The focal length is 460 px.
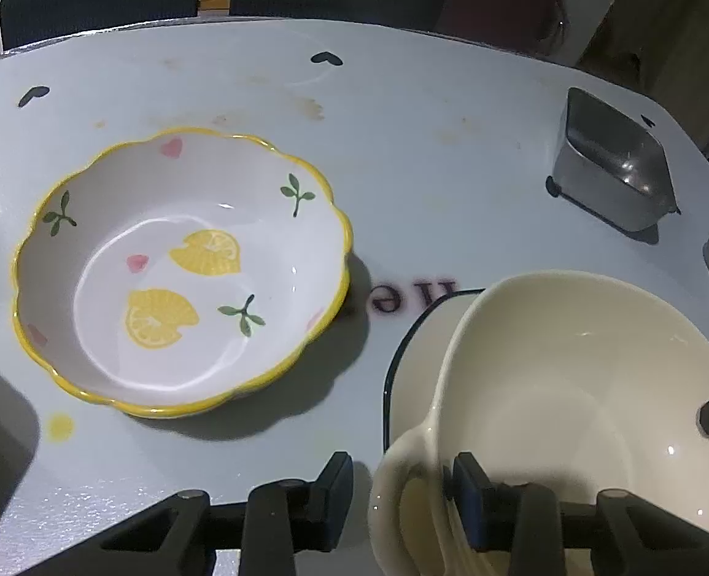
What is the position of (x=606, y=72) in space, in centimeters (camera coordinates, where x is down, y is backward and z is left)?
(-130.2, -214.4, -137.7)

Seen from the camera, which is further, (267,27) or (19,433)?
(267,27)

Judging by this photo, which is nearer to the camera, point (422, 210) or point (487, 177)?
point (422, 210)

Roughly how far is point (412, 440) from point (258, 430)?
0.080m

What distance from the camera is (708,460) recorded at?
0.165 m

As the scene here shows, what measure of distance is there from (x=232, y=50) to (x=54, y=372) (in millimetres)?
327

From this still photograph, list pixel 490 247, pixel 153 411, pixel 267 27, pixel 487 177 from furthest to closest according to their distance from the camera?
pixel 267 27
pixel 487 177
pixel 490 247
pixel 153 411

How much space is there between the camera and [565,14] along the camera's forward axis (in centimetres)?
174.6

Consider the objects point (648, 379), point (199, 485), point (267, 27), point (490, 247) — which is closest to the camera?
point (199, 485)

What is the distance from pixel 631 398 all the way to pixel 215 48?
408 millimetres

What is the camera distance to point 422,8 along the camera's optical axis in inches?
28.99

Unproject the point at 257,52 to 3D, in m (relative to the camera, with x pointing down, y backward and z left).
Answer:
(-0.209, -0.362, 0.088)

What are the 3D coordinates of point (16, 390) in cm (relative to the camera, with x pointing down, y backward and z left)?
(3.9, -16.7, 15.8)

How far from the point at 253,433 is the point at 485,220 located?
0.637ft

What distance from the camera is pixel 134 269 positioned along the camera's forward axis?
205 mm

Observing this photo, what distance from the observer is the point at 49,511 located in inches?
5.59

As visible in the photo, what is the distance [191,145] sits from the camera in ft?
0.720

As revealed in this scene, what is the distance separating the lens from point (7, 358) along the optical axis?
174 millimetres

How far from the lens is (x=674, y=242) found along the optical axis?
34.0 cm

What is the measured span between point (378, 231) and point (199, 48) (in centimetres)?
25.9

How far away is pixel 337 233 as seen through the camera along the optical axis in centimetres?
19.8

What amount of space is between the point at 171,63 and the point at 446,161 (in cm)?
24.2

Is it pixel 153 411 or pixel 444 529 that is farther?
pixel 153 411
